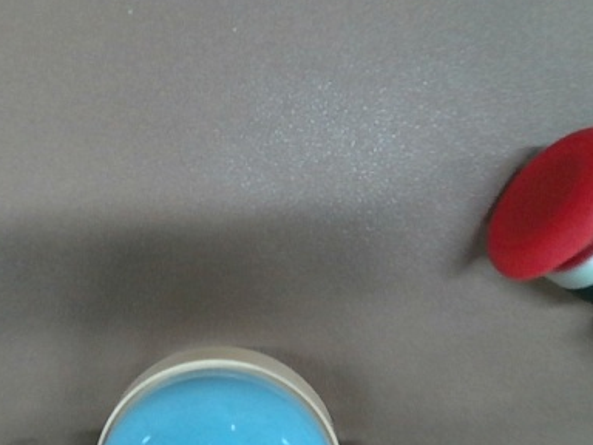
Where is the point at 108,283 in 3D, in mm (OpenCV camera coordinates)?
(-49, 16, 151)

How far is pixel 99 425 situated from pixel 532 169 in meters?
0.13

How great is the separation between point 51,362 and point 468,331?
0.358 ft

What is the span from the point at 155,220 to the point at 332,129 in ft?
0.17

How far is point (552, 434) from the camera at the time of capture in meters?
0.16

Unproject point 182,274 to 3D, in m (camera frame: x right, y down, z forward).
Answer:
(-0.029, 0.013, 0.153)

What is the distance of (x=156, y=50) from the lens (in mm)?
150

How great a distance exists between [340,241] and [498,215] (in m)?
0.04

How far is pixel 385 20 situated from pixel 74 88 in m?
0.08

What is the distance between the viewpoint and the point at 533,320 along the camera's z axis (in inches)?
6.27

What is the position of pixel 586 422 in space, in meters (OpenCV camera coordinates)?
(0.075, 0.052, 0.161)

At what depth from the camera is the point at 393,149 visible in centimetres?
15.5

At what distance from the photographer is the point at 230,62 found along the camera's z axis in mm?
152

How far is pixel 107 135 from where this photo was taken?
0.15 metres

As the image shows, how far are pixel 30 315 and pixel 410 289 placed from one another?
9.9cm

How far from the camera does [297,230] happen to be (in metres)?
0.15

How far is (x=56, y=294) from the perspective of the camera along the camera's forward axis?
0.491 feet

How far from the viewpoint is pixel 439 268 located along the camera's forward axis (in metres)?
0.16
